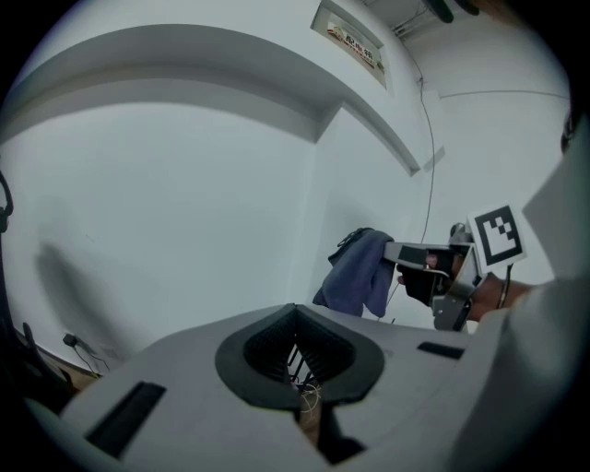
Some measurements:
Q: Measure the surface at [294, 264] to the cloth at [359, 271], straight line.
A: 389 mm
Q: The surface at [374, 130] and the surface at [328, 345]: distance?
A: 702 mm
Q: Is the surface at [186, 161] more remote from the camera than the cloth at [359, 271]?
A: yes
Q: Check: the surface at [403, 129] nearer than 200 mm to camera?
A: no
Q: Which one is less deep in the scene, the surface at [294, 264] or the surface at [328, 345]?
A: the surface at [328, 345]
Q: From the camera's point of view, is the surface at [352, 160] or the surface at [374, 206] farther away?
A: the surface at [374, 206]
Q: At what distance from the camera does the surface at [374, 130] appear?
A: 447 mm
